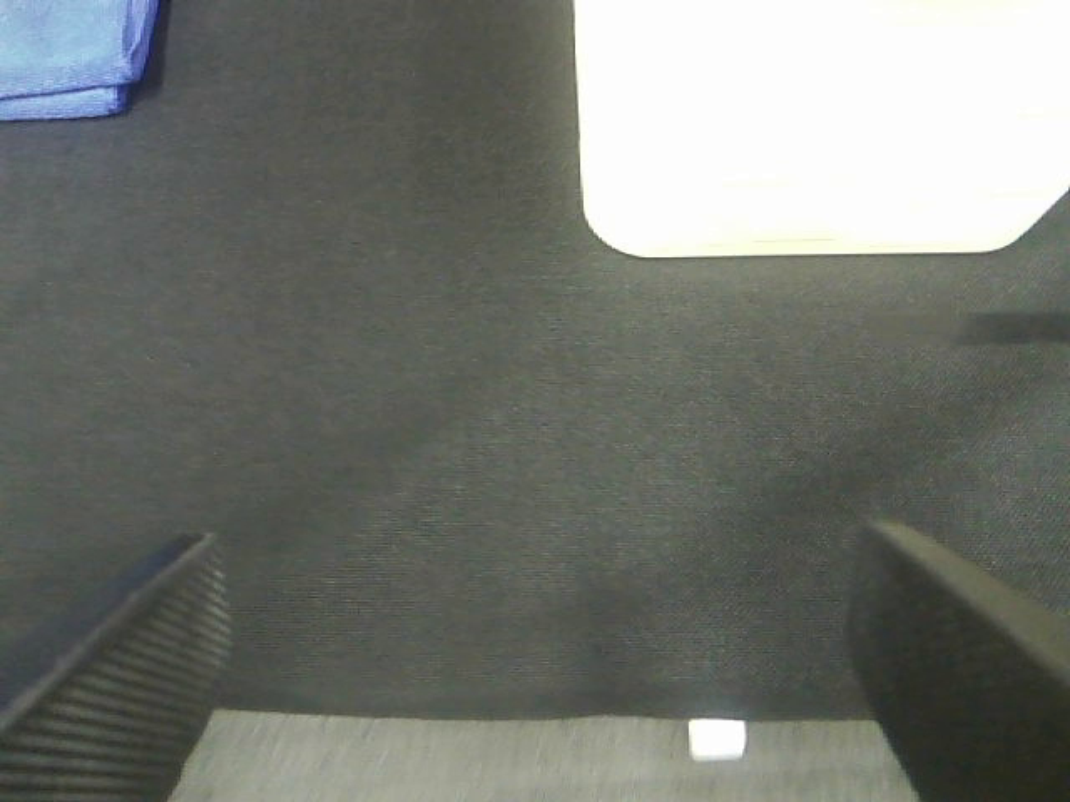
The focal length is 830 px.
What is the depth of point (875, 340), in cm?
37.1
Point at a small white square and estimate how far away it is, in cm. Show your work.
Location: (718, 736)
Endpoints: (689, 740), (746, 740)
Size in the image = 746 - 689 = 57 px
Physical size: about 2.0 cm
Depth = focal length * physical size / size in the image = 830 * 2.0 / 57 = 29.1 cm
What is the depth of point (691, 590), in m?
0.322
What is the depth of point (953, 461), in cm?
34.4
